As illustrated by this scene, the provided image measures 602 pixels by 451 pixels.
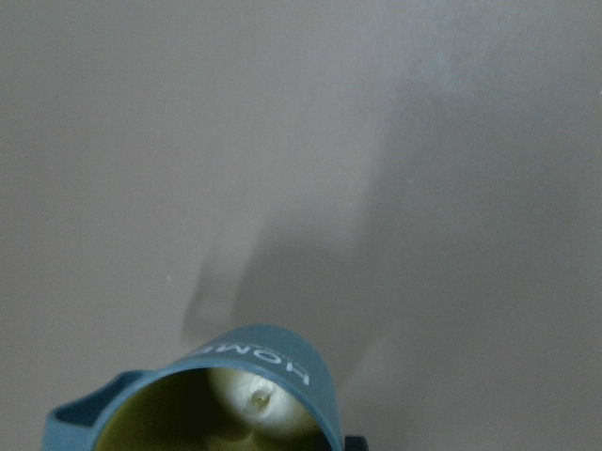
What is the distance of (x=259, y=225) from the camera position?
280 millimetres

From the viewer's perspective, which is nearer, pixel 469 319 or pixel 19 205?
pixel 469 319

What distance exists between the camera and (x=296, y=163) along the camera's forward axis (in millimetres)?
281

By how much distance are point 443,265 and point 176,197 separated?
0.176m

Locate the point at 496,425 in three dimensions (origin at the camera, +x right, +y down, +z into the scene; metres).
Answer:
(0.111, 0.116, 0.249)

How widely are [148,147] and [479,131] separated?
0.708 ft

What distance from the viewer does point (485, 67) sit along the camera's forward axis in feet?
0.898

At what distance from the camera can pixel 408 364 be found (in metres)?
0.259

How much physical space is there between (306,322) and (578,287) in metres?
0.161

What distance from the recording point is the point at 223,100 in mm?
292

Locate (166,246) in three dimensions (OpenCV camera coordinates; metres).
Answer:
(-0.089, 0.015, 0.285)

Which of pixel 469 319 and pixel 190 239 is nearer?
pixel 469 319

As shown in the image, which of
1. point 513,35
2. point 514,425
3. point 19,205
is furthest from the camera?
point 19,205

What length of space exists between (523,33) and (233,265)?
235 millimetres

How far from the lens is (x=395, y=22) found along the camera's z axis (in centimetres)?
28.4

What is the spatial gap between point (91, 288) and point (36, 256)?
47mm

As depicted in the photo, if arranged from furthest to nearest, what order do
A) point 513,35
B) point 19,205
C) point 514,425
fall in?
point 19,205 → point 513,35 → point 514,425

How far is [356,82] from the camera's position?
0.283 m

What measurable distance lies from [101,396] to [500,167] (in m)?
0.246

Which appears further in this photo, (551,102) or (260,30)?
(260,30)

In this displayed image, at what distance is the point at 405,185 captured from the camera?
0.271m

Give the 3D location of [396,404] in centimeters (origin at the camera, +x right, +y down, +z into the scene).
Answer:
(5.6, 10.7, 25.7)

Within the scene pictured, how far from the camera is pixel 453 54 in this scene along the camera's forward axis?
0.909 ft
